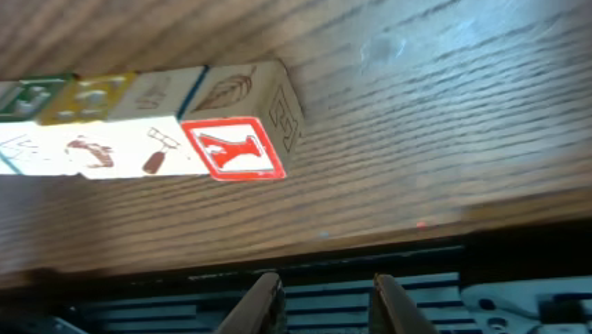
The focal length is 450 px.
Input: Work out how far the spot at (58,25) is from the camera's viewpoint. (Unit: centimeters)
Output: 17.0 centimeters
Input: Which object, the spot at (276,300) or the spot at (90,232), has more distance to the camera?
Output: the spot at (90,232)
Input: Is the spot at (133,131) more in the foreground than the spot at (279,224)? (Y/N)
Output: Y
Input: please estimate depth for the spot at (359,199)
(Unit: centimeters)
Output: 21.0 centimeters
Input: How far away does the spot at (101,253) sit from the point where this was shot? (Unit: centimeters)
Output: 32.3 centimeters
